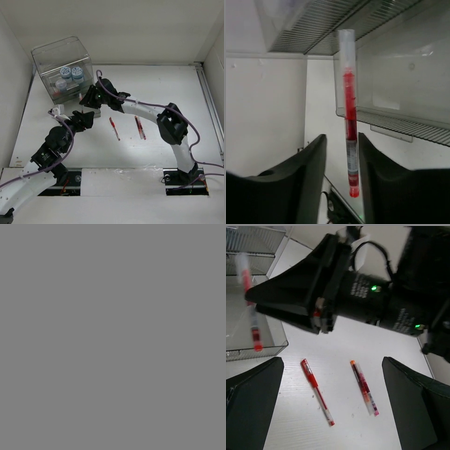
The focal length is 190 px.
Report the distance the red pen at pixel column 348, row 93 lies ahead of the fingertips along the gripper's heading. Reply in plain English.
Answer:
Around 21mm forward.
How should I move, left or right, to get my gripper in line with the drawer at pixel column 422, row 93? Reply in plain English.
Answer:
Pretty sure it's right.
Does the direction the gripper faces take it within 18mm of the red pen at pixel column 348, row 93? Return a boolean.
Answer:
False
